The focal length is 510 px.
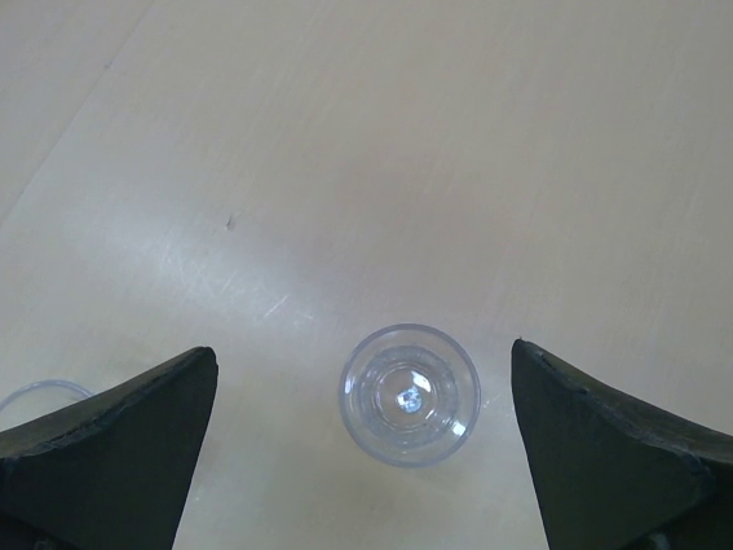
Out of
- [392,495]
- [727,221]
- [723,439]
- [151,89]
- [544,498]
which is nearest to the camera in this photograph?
[723,439]

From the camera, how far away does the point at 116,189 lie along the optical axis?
0.34 meters

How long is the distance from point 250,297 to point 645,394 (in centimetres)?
23.8

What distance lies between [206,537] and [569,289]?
25.2 cm

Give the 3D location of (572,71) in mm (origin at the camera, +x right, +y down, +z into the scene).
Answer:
(137, -135, 338)

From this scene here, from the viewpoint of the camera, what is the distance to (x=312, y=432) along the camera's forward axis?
0.29 m

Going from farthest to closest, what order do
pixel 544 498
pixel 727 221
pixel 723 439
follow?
pixel 727 221 > pixel 544 498 > pixel 723 439

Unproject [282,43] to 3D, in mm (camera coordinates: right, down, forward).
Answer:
(-58, -160, 358)

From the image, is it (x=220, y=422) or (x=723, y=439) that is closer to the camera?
(x=723, y=439)

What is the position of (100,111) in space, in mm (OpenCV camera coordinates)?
(-181, -111, 353)

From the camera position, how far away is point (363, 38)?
35.5 cm

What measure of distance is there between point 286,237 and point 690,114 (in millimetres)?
272

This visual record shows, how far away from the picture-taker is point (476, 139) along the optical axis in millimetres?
330

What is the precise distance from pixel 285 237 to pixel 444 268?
0.10 metres

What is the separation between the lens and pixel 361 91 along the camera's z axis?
34.4 cm

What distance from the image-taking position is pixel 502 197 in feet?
1.04

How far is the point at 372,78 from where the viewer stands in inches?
13.62

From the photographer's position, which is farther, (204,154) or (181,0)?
(181,0)

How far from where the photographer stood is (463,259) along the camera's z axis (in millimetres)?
310

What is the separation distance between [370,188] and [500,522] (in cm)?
20.9

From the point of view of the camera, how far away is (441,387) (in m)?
0.29

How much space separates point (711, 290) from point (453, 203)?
162 mm

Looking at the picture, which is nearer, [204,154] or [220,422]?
[220,422]
